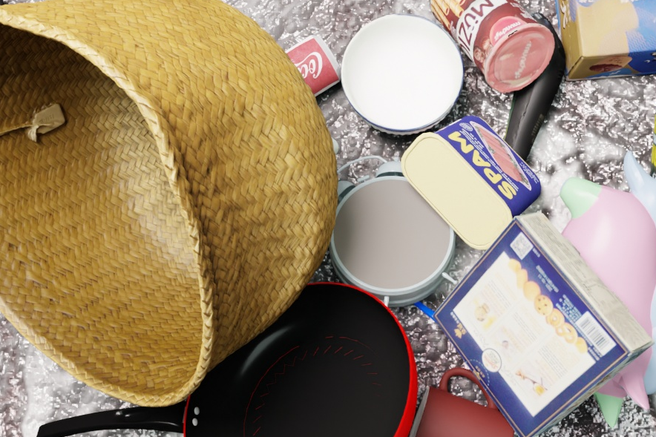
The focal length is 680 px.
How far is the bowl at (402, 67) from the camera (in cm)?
67.7
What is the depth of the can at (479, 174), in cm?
64.3
